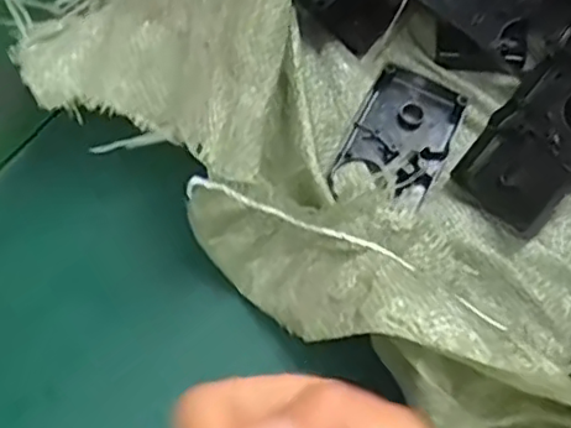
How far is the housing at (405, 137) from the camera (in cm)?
44.8
